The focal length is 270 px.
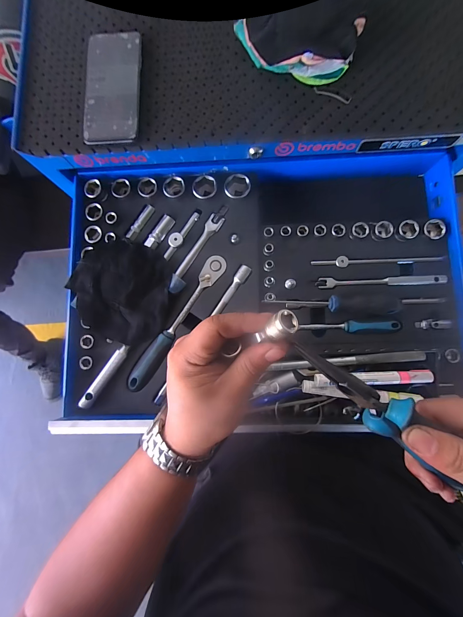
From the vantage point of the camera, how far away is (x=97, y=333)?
40.8 centimetres

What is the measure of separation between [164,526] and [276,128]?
464 millimetres

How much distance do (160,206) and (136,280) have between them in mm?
131

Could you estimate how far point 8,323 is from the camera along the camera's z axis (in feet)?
3.355

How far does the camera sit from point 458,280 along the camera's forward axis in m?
0.383

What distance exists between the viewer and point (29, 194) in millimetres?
875

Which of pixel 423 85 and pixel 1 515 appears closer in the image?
pixel 423 85

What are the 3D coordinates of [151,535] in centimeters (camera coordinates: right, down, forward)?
(-7.1, 20.2, 23.7)

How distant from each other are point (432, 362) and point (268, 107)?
391 mm

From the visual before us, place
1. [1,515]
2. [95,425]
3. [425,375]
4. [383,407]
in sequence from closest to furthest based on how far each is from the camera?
1. [383,407]
2. [425,375]
3. [95,425]
4. [1,515]

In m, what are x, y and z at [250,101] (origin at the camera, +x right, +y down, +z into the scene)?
(0.026, -0.276, 0.357)

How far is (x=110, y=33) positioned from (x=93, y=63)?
0.177ft

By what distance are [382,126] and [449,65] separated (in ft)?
0.391

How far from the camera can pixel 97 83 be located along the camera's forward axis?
36.4cm

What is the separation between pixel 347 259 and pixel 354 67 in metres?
0.252

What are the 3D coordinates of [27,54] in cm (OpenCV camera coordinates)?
(-29.2, -36.3, 38.3)

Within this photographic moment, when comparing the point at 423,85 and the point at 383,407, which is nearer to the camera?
the point at 383,407

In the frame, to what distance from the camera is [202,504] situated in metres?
0.346

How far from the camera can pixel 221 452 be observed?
39.5 cm

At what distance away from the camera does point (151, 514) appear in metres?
0.232

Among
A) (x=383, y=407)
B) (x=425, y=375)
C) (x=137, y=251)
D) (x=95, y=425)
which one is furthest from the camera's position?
(x=137, y=251)

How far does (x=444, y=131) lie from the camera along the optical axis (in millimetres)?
344

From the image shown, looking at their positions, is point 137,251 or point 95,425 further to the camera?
point 137,251
